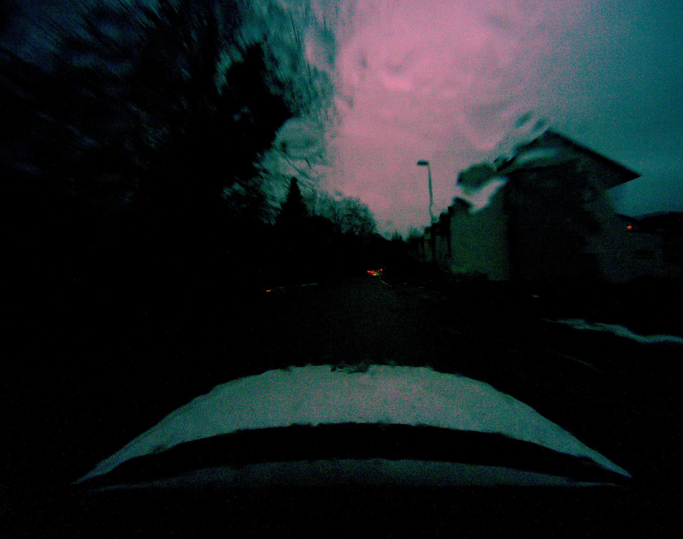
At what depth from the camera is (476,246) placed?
18147mm

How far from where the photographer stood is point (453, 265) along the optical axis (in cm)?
1834

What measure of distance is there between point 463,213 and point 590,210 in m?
8.06

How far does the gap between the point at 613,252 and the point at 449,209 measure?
10887 millimetres

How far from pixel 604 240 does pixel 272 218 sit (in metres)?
21.4

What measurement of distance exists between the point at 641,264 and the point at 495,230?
907 cm

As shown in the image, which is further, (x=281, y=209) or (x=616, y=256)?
(x=616, y=256)

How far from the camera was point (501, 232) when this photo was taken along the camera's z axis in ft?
58.9

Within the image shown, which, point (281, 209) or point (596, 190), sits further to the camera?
point (596, 190)

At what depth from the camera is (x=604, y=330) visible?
5378 millimetres

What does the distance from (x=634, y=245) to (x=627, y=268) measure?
1.55m

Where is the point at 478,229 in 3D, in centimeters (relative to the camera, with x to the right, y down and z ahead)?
(939, -270, 1817)

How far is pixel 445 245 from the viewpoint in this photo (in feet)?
65.7

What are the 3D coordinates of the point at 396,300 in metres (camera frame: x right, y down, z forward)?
(2.43, 1.54, 12.43)

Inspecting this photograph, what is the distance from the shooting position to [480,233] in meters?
18.1

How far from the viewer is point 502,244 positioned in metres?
17.9

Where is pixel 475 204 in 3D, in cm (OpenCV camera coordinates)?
(926, -449, 1831)

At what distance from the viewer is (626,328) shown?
513 cm

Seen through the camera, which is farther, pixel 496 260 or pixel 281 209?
pixel 496 260

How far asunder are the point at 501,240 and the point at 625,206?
780 cm

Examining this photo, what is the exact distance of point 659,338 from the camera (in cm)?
458
